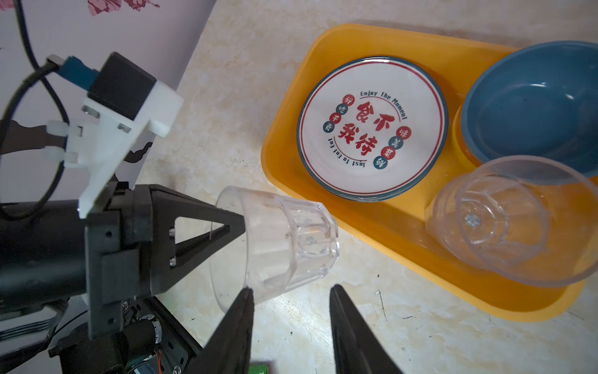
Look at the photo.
With the blue bowl seen at (530,107) as the reference, is the yellow-orange plastic bin seen at (387,223) to its left or right in the image?
left
Which vertical direction in the frame gets the yellow-orange plastic bin seen at (387,223) over to the blue bowl seen at (530,107)?
up
